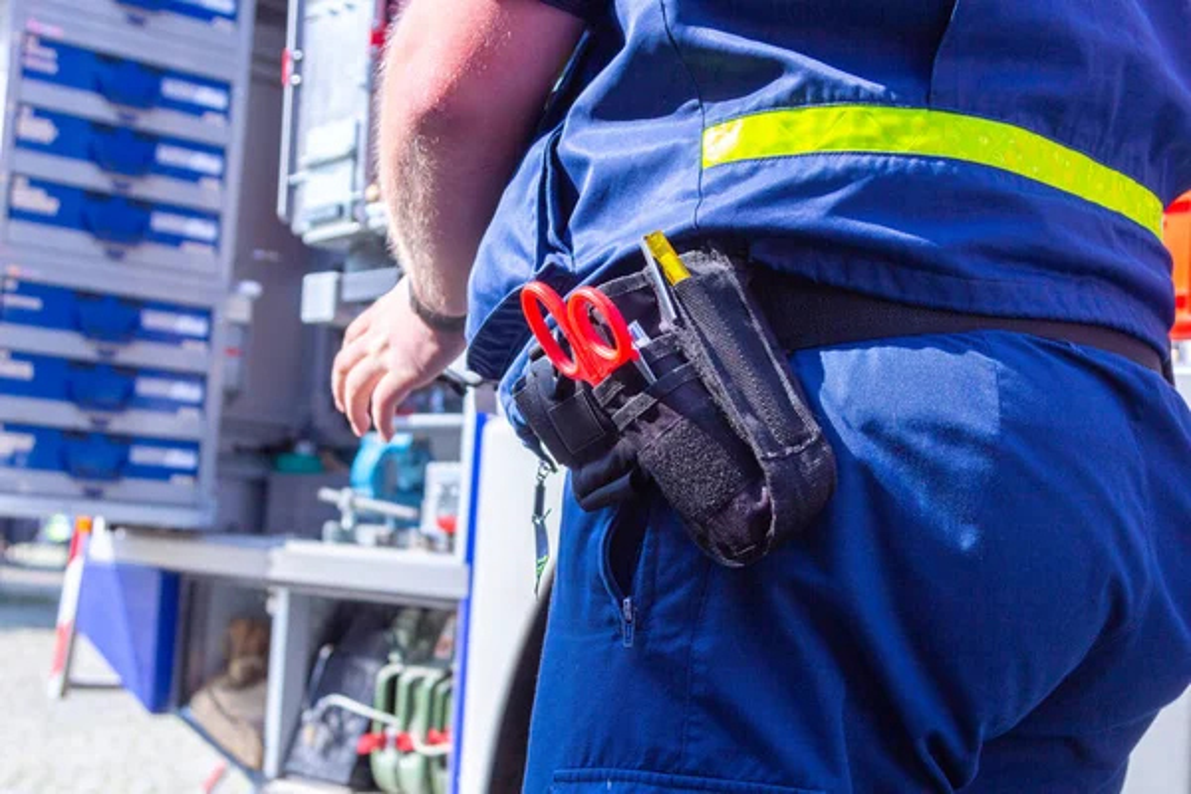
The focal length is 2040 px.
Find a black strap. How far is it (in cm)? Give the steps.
Pixel: (888, 318)
Endpoints: (757, 298), (1170, 362)
Span in the image = √((1170 - 757)² + (362 - 298)²) = 418 px
Real span ≈ 28.3 cm
Depth = focal length × real span / span in the image = 2040 × 28.3 / 418 = 138.1 cm
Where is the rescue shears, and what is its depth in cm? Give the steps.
Pixel: (580, 332)
Endpoints: (523, 290), (648, 376)
Span in the image = √((648 - 523)² + (376 - 290)²) = 152 px
Real span ≈ 10.2 cm
Depth = focal length × real span / span in the image = 2040 × 10.2 / 152 = 136.9 cm
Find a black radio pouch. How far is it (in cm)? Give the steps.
Pixel: (691, 415)
Endpoints: (536, 352), (814, 515)
Span in the image = √((814 - 536)² + (515 - 352)²) = 322 px
Real span ≈ 21.3 cm
Depth = focal length × real span / span in the image = 2040 × 21.3 / 322 = 134.9 cm
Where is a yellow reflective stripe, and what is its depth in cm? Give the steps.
Pixel: (929, 141)
Endpoints: (707, 130), (1160, 201)
Span in the image = √((1160 - 707)² + (201 - 130)²) = 459 px
Real span ≈ 31.3 cm
Depth = focal length × real span / span in the image = 2040 × 31.3 / 459 = 139.1 cm
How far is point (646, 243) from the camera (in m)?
1.38
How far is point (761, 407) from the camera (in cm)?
133.3
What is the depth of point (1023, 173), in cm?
141.0
